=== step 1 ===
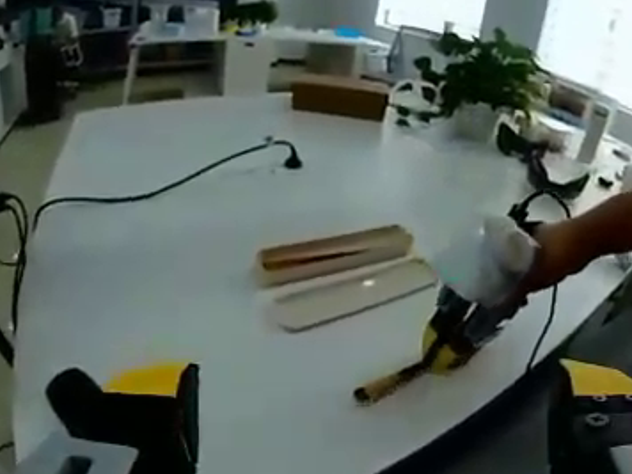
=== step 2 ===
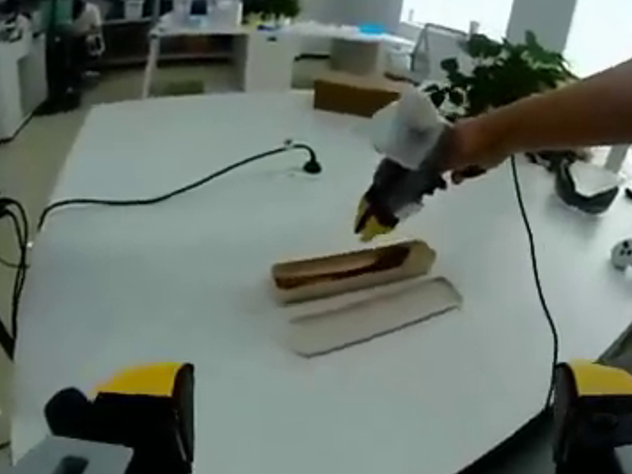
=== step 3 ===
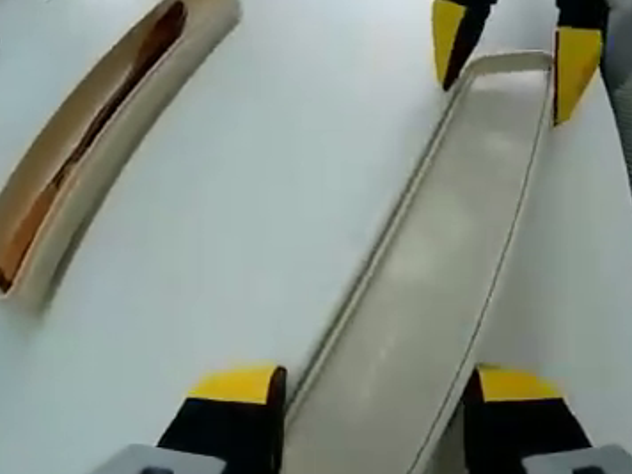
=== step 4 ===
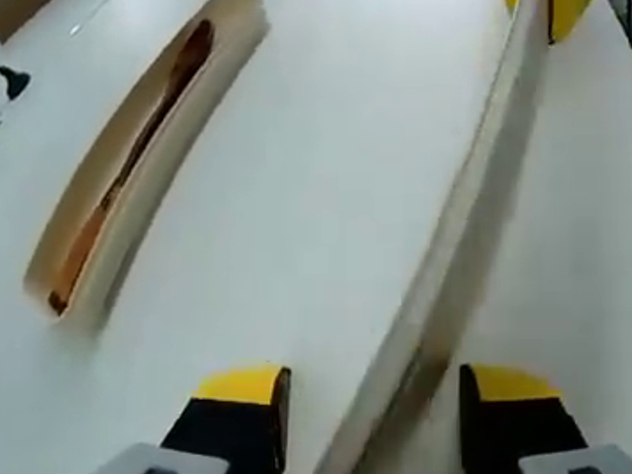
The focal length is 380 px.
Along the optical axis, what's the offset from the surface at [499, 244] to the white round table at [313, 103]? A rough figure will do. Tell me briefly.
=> Roughly 54 millimeters.
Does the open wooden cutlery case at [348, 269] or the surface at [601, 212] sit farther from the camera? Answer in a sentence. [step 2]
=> The more distant is the surface at [601, 212].
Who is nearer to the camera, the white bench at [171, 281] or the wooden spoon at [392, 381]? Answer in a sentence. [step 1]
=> The wooden spoon is nearer the lens.
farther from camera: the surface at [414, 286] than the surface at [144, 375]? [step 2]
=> Yes.
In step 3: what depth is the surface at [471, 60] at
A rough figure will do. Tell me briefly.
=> Looks like 179 millimeters.
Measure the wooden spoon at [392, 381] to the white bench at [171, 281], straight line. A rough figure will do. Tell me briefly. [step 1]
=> approx 307 millimeters
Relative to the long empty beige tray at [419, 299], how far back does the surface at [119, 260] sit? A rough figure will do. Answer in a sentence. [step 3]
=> The gap is 31 millimeters.
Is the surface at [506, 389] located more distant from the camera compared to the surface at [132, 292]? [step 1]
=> No.
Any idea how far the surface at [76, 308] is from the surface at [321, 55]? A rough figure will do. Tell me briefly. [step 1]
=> Best guess: 3772 millimeters.
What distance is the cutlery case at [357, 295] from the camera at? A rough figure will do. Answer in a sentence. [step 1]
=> I'd say 489 millimeters.
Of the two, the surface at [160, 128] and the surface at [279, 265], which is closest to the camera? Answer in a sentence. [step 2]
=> The surface at [279, 265] is closer.
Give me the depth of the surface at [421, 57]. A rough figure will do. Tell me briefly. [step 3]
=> Around 195 millimeters.
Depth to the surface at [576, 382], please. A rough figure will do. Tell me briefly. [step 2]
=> 83 millimeters.
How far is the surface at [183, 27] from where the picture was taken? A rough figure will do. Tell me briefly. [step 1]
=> Somewhere near 2871 millimeters.
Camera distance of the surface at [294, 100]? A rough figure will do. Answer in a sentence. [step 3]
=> It's 184 millimeters away.
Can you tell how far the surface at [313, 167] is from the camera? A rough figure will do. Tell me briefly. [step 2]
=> Close to 746 millimeters.
